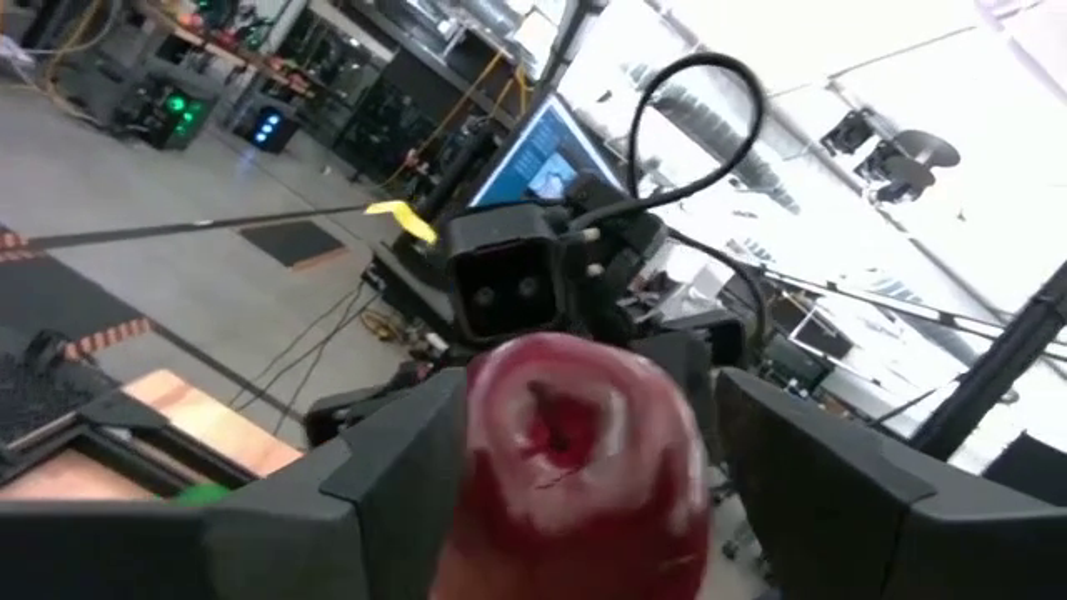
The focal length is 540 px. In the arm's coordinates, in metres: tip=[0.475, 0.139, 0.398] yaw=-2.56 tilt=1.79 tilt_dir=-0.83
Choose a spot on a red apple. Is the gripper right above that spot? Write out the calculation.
Red apple: pixel (584, 514)
Going straight down, the gripper lands at: (540, 466)
Offset right in the image ≈ 0.012 m
Offset up in the image ≈ -0.004 m
Image right, in the arm's axes = (cos(yaw), sin(yaw)) = (cos(-2.56), sin(-2.56)) = (-0.836, -0.549)
Image up, in the arm's axes = (-sin(yaw), cos(yaw)) = (0.549, -0.836)
Move = offset right × image right + offset up × image up = 0.012 × (-0.836, -0.549) + (-0.004) × (0.549, -0.836) = (-0.012, -0.003) m
Target = tip + move = (0.475, 0.139) + (-0.012, -0.003) = (0.463, 0.136) m
Length of the move = √((-0.012)² + (-0.003)²) = 0.012 m
Lined up (within 0.02 m)? 0.012 < 0.02, so yes
